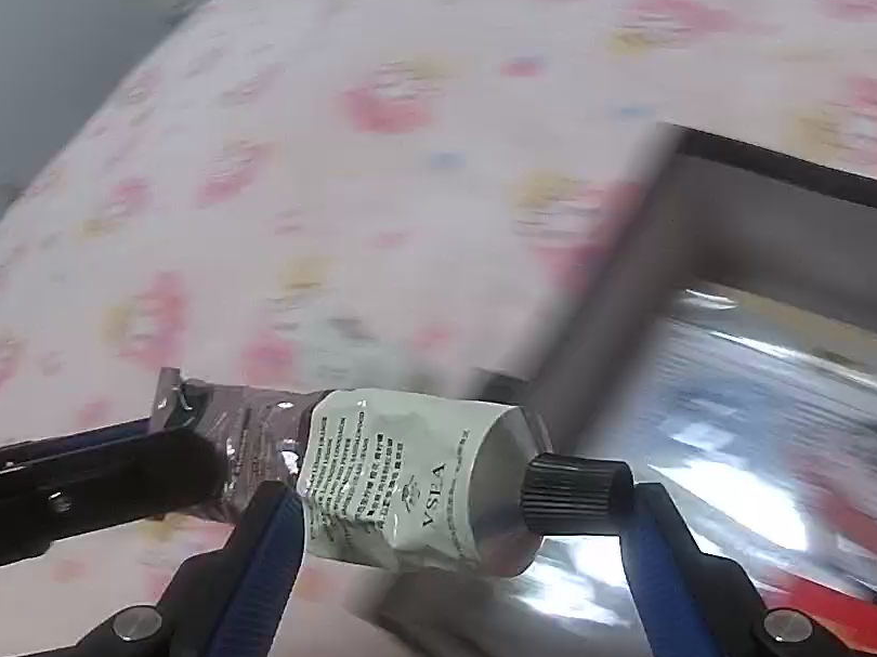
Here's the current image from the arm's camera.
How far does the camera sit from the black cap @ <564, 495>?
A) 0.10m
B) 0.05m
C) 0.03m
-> A) 0.10m
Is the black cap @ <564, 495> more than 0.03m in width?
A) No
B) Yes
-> A) No
